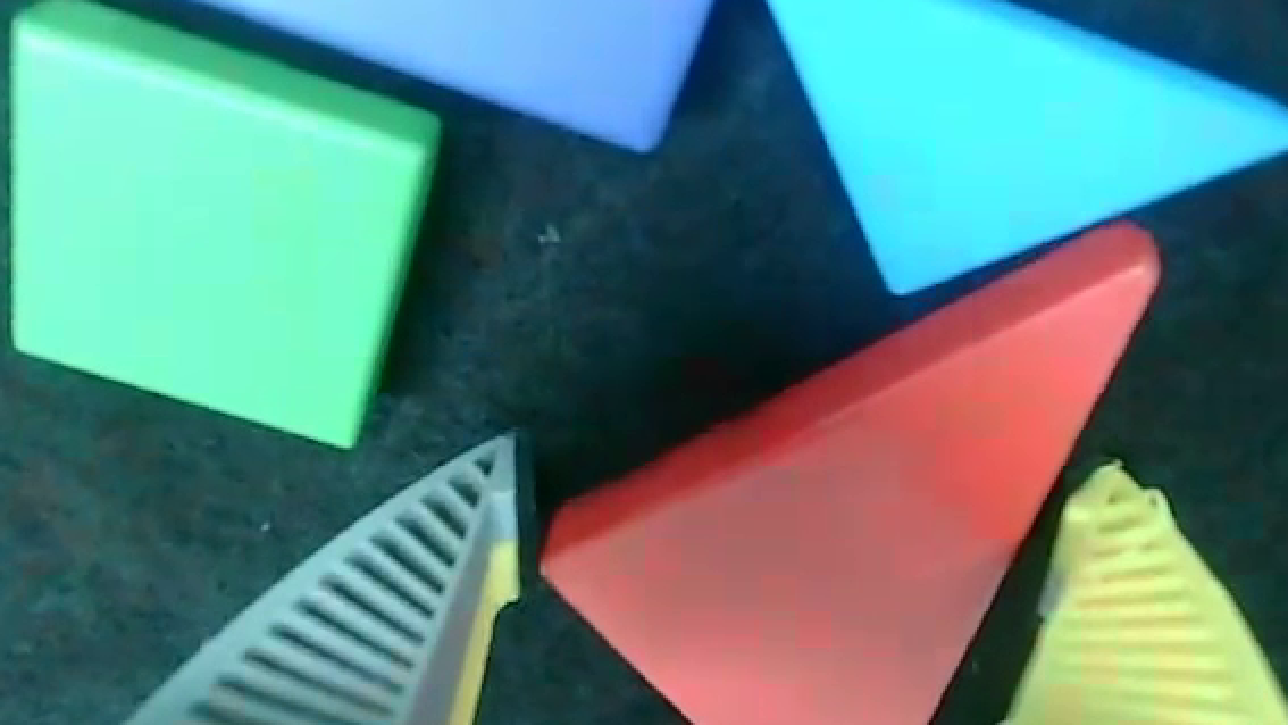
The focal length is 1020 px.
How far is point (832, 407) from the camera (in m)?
0.103
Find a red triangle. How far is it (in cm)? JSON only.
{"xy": [837, 548], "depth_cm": 10.9}
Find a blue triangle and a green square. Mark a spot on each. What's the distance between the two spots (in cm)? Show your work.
Blue triangle: pixel (975, 117), depth ~ 8.2 cm
Green square: pixel (214, 219), depth ~ 9.2 cm
Offset in the image plane ~ 6.5 cm
Depth offset = 9.2 - 8.2 = 1.0 cm
Straight-line distance = sqrt(offset in the image plane**2 + depth offset**2) = sqrt(6.5**2 + 1.0**2) = 6.6 cm
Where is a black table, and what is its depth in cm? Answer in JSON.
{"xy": [632, 296], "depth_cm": 10.7}
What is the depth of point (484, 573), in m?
0.108
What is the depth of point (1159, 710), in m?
0.086
